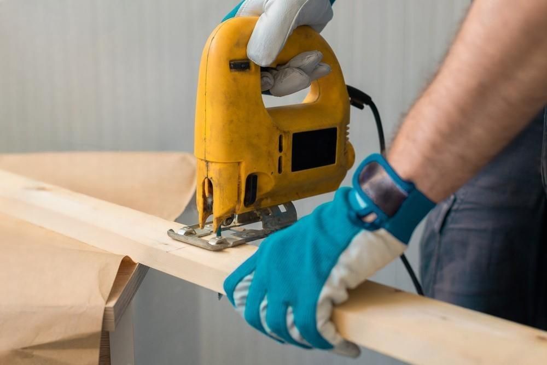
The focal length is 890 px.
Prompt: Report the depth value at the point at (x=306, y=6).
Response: The point at (x=306, y=6) lies at roughly 918 mm from the camera.

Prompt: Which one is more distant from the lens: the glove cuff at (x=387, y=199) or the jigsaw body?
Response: Measured from the camera, the farther of the glove cuff at (x=387, y=199) and the jigsaw body is the jigsaw body.

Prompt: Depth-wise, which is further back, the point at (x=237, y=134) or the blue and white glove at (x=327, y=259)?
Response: Comparing the blue and white glove at (x=327, y=259) and the point at (x=237, y=134), the more distant object is the point at (x=237, y=134).

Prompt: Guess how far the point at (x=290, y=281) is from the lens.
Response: In camera coordinates, the point at (x=290, y=281) has a depth of 724 mm.

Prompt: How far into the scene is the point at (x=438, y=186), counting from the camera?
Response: The distance from the camera to the point at (x=438, y=186) is 711 mm.

